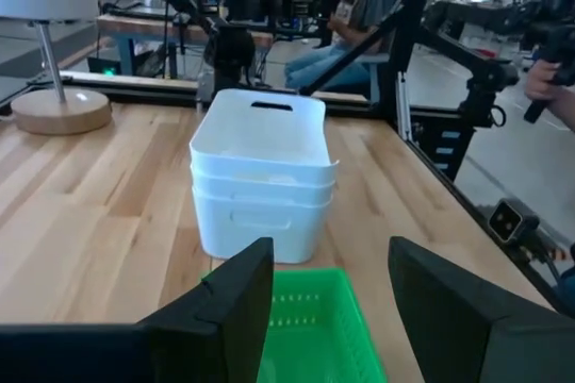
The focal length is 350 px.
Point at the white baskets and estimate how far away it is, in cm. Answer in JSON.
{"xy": [263, 169], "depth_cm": 29.9}
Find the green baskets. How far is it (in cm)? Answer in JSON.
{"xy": [308, 318], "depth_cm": 28.9}
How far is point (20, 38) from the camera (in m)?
3.546
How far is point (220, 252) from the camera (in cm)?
35.6
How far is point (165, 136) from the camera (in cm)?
58.1
